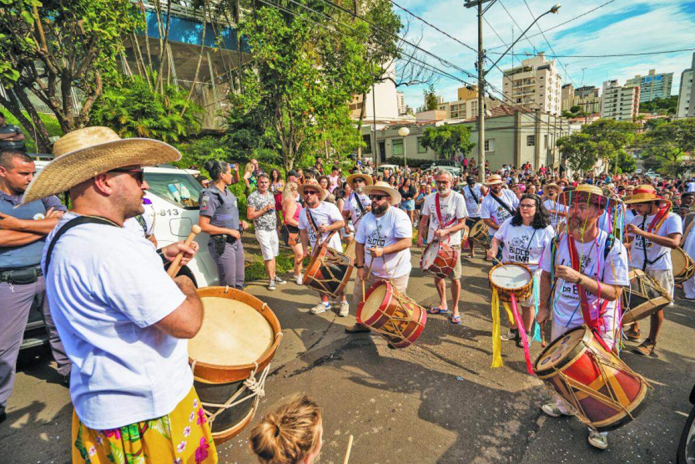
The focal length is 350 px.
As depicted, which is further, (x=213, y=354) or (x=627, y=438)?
(x=627, y=438)

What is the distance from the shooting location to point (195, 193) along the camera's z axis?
204 inches

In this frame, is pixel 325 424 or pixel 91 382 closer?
pixel 91 382

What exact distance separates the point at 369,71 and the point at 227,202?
1416 centimetres

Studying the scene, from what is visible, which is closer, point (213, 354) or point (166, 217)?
point (213, 354)

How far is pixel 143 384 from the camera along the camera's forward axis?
149cm

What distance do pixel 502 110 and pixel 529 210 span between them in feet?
143

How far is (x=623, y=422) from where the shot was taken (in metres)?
2.25

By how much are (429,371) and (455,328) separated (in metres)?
1.15

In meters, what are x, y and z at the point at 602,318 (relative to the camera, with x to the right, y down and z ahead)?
(2.11, 0.71, 2.84)

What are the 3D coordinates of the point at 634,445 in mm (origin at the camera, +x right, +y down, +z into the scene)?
(2268, 1688, 2714)

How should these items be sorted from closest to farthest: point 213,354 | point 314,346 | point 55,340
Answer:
1. point 213,354
2. point 55,340
3. point 314,346

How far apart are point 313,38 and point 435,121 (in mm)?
34844

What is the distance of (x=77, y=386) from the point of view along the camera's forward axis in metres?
1.47

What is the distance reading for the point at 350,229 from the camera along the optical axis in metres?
7.16

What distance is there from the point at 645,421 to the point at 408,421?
2.04 meters

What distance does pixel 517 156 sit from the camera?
40.0 m

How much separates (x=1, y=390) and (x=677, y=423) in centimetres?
581

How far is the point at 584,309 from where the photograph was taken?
9.37 feet

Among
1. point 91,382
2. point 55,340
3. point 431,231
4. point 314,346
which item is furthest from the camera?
point 431,231

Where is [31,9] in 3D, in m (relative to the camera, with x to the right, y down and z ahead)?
(-4.94, -3.47, 5.46)

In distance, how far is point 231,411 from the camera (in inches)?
89.5

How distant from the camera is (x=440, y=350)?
4176 mm
